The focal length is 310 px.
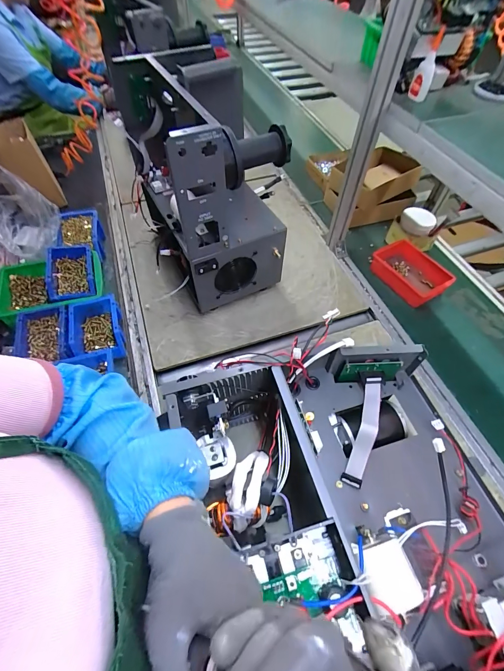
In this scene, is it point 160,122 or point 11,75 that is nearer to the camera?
point 160,122

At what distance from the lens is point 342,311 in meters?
0.878

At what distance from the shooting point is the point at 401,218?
95.8 centimetres

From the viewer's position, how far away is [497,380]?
2.490 feet

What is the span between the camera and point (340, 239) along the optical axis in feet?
3.167

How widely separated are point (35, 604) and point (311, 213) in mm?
1170

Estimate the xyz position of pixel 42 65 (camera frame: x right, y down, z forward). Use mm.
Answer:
(-873, -1122, 1295)

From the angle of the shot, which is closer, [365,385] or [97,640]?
[97,640]

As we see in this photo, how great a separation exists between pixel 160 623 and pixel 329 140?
191.7 cm

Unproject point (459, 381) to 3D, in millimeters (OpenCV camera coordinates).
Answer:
(496, 111, 746)

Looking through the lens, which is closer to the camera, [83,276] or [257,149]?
[257,149]

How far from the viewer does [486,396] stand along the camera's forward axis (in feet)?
2.338

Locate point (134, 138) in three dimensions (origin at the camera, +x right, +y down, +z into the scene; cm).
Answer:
(-28.9, -48.4, 76.5)

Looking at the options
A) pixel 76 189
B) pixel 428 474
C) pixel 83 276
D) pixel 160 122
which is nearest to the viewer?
pixel 428 474

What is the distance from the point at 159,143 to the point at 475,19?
2.397ft

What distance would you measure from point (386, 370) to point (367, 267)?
488 mm

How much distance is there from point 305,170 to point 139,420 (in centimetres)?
119.1

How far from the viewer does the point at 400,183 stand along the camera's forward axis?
3.378 ft

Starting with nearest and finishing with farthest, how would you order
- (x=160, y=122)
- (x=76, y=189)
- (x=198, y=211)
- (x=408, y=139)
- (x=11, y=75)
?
1. (x=198, y=211)
2. (x=408, y=139)
3. (x=160, y=122)
4. (x=76, y=189)
5. (x=11, y=75)

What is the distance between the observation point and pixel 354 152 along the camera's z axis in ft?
2.681

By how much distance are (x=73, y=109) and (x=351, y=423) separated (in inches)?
65.56

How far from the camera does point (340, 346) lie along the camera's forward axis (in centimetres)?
50.1

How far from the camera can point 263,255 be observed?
760 millimetres
